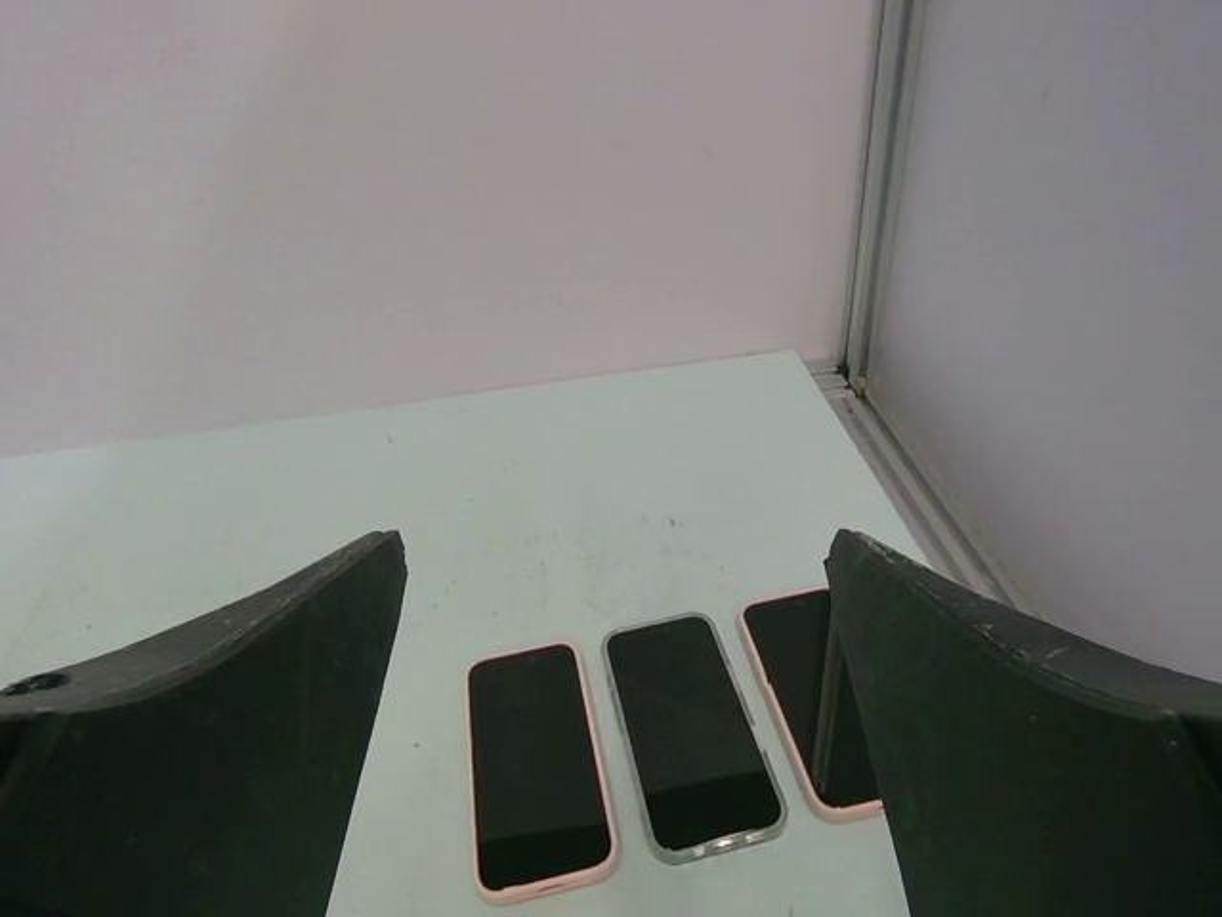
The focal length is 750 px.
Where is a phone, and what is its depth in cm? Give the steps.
Location: (541, 801)
Edges: (471, 784), (601, 761)
Span in the image = √((601 - 471)² + (784 - 761)²) = 132 px
Real span ≈ 7.4 cm
Depth = focal length · real span / span in the image = 750 · 7.4 / 132 = 42.0 cm
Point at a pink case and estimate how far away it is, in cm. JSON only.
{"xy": [596, 874], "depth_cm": 37.4}
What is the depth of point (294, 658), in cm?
10.1
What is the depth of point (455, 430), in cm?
70.2
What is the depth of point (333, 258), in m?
0.652
